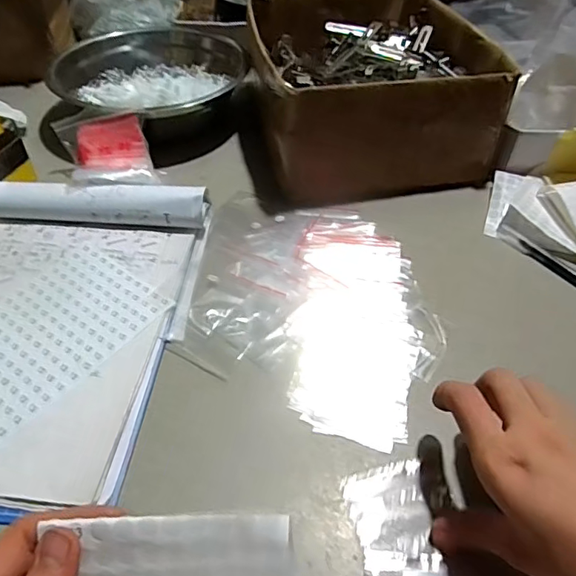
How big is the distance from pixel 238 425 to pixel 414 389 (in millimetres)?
137

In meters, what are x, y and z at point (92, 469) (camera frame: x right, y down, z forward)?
(-0.129, 0.120, 0.340)

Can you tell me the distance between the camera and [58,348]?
409mm

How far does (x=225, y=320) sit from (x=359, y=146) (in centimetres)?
24.0

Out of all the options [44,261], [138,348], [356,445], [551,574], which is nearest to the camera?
[551,574]

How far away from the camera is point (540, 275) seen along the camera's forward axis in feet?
1.590

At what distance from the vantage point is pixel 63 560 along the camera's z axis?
0.241m

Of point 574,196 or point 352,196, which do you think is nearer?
point 574,196

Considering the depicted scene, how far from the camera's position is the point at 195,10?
0.922 meters

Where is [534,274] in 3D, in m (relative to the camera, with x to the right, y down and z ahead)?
(0.236, -0.013, 0.486)

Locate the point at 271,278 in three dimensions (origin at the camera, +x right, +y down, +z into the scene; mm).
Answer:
(-15, -9, 472)

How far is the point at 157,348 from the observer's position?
0.411 m

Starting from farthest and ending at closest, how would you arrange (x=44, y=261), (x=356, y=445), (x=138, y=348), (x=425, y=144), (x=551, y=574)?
(x=425, y=144)
(x=44, y=261)
(x=138, y=348)
(x=356, y=445)
(x=551, y=574)

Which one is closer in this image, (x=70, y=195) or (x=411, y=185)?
(x=70, y=195)

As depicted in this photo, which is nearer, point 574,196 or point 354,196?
point 574,196

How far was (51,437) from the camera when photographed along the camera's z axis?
14.05 inches

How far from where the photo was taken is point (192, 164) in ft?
2.001

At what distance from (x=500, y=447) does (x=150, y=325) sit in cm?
27.9

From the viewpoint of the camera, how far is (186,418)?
14.76 inches

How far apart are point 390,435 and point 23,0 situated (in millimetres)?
733

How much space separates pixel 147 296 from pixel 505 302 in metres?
0.325

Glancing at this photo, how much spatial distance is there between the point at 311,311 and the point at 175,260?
0.137 metres

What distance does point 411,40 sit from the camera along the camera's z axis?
0.668 meters
